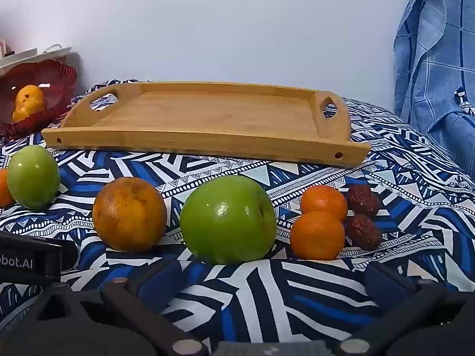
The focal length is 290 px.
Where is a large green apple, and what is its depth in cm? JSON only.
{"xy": [227, 219], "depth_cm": 15.1}
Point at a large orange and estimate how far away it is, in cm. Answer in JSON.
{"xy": [128, 212], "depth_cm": 15.8}
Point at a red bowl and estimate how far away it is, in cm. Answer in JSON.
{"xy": [54, 77], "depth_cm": 42.5}
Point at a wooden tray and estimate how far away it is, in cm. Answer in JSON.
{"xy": [270, 122], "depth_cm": 36.1}
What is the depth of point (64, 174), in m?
0.244
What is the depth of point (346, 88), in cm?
73.6
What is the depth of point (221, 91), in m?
0.482
